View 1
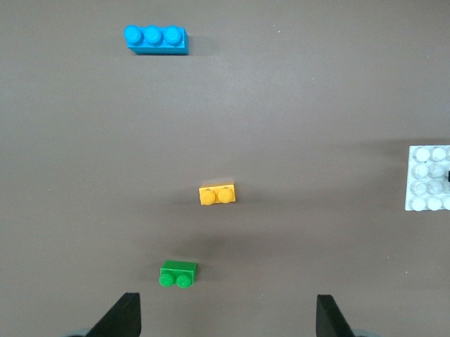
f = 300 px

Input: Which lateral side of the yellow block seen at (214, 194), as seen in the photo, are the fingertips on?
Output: right
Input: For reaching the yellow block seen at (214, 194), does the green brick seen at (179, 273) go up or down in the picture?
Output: up
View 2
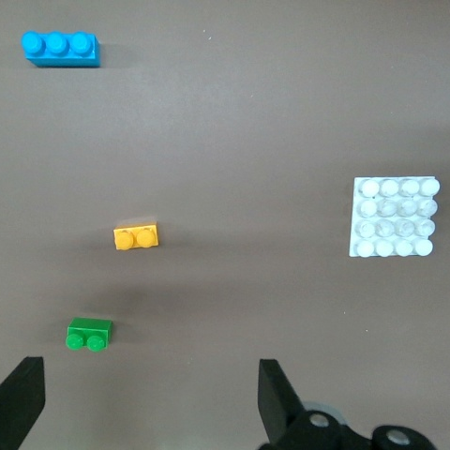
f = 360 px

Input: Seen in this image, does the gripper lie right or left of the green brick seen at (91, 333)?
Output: right
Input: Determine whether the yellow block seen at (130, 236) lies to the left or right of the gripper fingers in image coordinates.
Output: left
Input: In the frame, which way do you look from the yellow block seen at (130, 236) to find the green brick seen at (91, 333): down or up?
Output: down
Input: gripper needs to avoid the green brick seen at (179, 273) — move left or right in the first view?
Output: right
